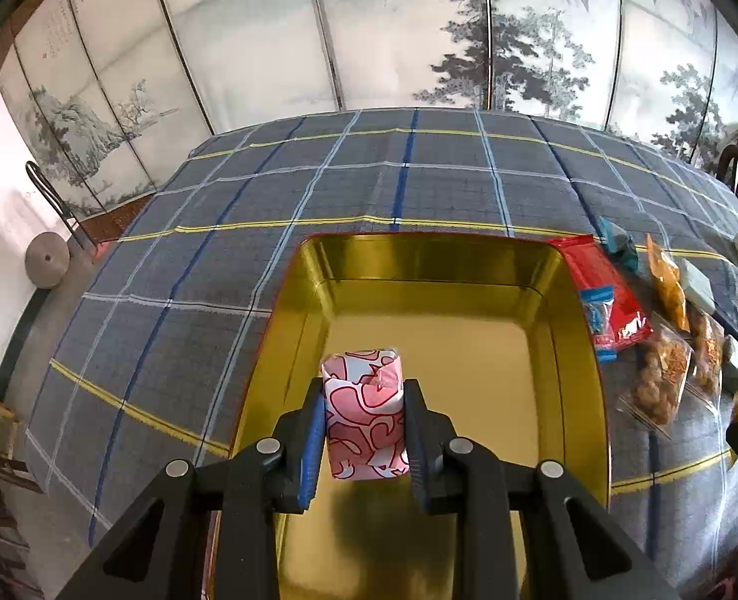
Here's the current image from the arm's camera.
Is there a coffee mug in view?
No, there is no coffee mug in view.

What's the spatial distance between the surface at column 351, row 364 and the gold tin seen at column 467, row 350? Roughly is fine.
11 cm

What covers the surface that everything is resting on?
A dark grey-blue cloth with yellow, white and blue lines covers it.

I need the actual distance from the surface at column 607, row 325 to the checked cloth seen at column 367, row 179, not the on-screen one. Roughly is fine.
28 cm

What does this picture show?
A gripper with dark jaws holds a small pink and white patterned item over an empty gold-coloured tray, with several wrapped packets lying to the right.

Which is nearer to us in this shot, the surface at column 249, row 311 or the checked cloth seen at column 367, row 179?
the surface at column 249, row 311

